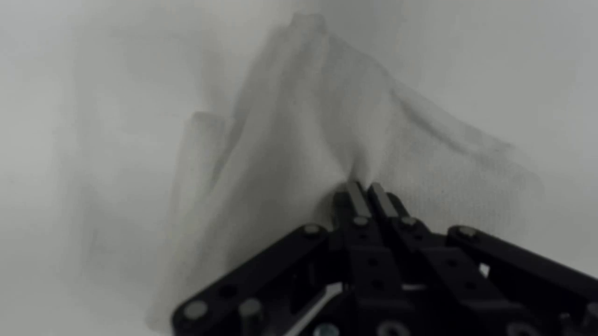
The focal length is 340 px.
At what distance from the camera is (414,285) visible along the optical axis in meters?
0.102

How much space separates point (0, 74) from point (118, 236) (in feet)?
0.318

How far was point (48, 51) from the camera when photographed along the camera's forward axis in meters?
0.165

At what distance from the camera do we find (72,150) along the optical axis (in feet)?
0.565

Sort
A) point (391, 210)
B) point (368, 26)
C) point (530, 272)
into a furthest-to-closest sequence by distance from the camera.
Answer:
point (368, 26), point (391, 210), point (530, 272)

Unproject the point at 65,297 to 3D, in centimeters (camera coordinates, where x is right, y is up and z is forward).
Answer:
(-12.7, -6.9, 18.4)

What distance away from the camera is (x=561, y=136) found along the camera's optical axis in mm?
171

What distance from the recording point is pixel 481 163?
0.551ft

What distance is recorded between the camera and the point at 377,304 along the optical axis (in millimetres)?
81

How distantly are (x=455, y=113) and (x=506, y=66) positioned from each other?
3.3 cm

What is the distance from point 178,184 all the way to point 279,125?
0.060 meters

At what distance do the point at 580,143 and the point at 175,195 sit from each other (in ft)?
0.673

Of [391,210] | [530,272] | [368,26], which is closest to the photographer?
[530,272]

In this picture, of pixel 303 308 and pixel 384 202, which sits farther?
pixel 384 202

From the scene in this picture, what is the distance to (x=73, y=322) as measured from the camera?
18.6cm

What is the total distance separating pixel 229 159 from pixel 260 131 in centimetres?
2.1

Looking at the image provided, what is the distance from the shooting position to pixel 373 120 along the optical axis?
167 mm

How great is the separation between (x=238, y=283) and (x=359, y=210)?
0.205 ft

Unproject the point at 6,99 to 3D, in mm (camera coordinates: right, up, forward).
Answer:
(-145, 35, 169)

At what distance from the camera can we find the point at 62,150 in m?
0.172

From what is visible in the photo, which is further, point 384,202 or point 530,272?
point 384,202

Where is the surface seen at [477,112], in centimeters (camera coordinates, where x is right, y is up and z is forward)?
(8.7, 2.8, 16.9)

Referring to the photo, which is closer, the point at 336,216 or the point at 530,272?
the point at 530,272
